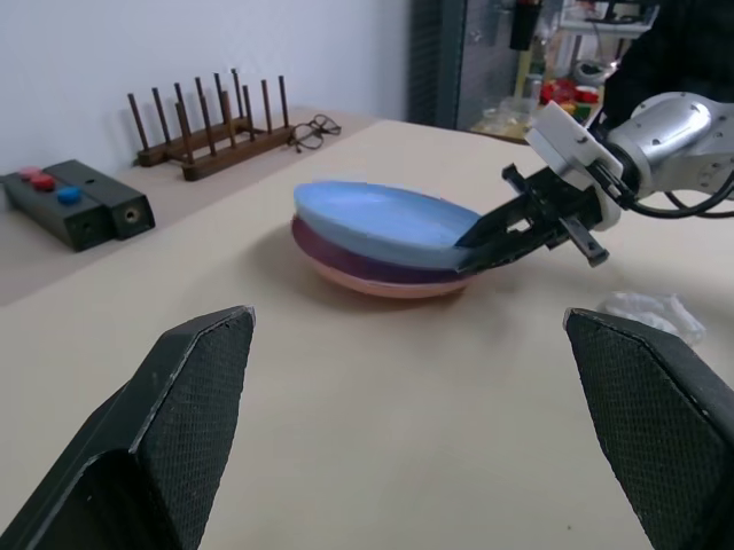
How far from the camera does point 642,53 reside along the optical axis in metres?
1.122

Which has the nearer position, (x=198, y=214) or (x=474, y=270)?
(x=474, y=270)

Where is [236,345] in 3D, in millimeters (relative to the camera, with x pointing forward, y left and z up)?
(92, 27, -13)

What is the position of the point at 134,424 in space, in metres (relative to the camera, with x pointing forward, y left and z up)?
(0.059, 0.031, -0.019)

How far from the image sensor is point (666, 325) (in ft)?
1.110

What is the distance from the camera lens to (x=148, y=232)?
0.484 m

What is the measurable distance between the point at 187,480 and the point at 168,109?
722 millimetres

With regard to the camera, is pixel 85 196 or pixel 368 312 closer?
pixel 368 312

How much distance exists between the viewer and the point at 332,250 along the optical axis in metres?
0.363

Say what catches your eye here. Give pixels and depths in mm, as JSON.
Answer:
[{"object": "pink plate", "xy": [379, 279], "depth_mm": 345}]

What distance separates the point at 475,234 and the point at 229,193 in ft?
1.126

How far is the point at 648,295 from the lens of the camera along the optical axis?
14.23 inches

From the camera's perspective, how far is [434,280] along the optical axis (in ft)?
1.144

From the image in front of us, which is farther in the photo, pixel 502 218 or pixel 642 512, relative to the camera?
pixel 502 218

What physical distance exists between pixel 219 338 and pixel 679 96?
40.2 centimetres

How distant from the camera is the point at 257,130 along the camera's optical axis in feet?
2.421

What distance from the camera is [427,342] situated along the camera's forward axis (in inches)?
13.21

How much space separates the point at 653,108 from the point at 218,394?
396 millimetres
